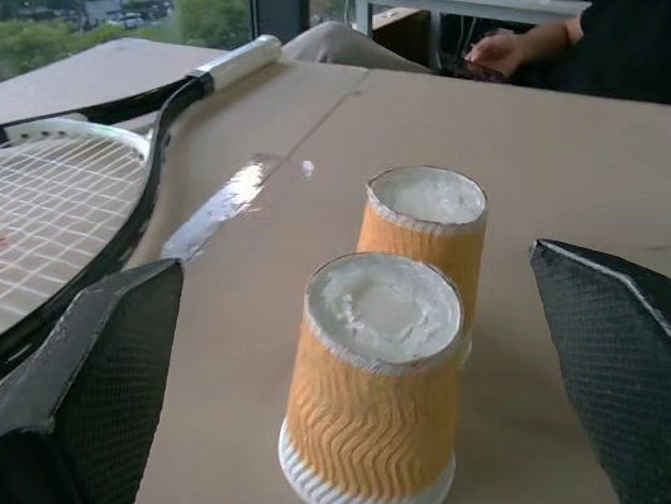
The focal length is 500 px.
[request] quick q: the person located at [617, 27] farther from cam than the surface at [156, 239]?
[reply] yep
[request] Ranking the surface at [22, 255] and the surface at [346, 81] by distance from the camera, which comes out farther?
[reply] the surface at [346, 81]
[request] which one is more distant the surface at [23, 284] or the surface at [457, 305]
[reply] the surface at [23, 284]
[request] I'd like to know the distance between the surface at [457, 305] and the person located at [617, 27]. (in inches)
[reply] roughly 36.7 inches
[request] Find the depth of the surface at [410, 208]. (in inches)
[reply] roughly 8.1 inches
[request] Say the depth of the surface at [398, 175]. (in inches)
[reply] roughly 8.7 inches
